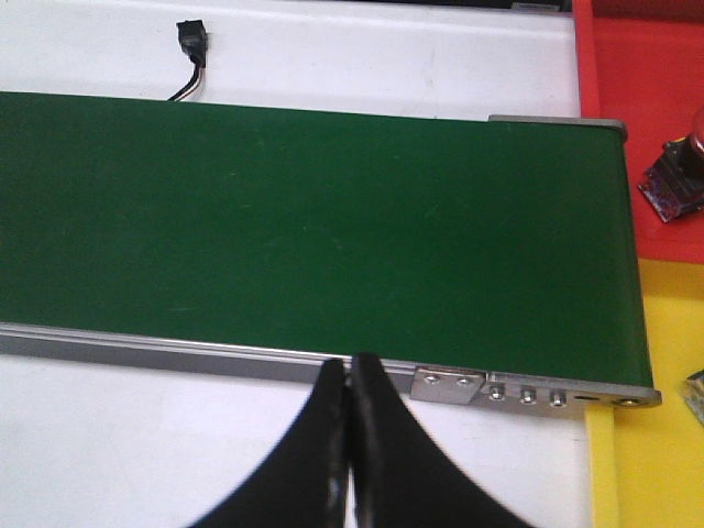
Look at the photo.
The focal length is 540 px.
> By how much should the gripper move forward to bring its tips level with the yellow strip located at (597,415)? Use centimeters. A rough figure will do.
14cm
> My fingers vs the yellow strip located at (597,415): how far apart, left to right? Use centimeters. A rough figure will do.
right: 13cm
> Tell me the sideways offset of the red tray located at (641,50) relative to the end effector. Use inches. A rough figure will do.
right: 9in
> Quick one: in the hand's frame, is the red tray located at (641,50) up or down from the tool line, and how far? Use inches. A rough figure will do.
up: 3in
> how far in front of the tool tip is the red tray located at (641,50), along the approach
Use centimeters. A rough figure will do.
36cm
